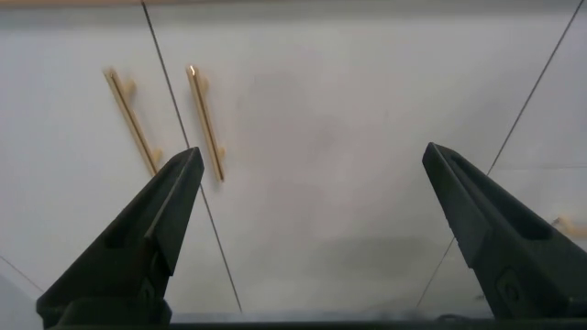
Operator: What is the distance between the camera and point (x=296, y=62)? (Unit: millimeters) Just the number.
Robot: 283
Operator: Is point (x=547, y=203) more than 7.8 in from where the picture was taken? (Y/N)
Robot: Y.
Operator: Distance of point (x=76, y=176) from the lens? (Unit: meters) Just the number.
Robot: 0.38
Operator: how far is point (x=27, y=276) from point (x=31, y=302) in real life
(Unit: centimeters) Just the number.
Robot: 11
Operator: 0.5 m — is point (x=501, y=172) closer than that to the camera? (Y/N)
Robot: Y.
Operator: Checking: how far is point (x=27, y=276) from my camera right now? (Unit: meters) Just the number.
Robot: 0.55
